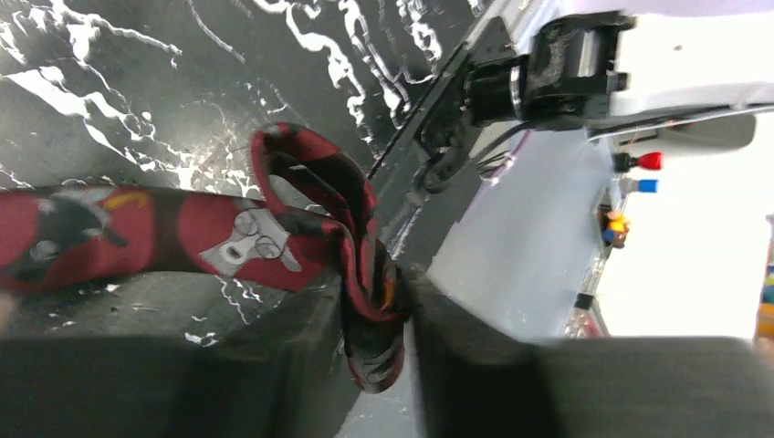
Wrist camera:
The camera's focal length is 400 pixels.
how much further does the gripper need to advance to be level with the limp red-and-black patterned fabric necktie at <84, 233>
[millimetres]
Depth-wise, along the approach, the limp red-and-black patterned fabric necktie at <84, 233> lies in front of the fingers by 30 millimetres.
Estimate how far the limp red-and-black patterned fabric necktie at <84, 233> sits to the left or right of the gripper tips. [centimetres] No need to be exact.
Centering the tool tip on the limp red-and-black patterned fabric necktie at <84, 233> calls for a sideways translation of 14 centimetres left.
